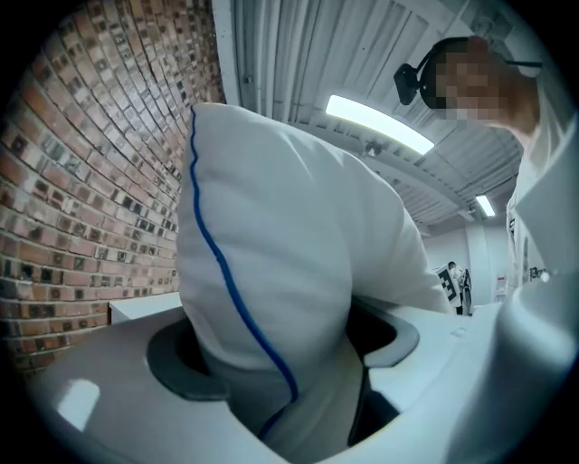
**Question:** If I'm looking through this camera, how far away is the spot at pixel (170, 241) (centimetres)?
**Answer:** About 74.1 cm

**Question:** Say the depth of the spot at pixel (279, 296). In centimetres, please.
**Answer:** About 6.1 cm

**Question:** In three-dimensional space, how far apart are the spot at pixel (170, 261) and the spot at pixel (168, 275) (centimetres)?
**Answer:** About 9.7 cm

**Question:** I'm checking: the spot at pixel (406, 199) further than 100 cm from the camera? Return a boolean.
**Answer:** True

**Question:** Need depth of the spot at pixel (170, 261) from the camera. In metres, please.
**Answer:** About 0.756 m

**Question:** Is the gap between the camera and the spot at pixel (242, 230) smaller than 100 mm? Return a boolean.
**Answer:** True

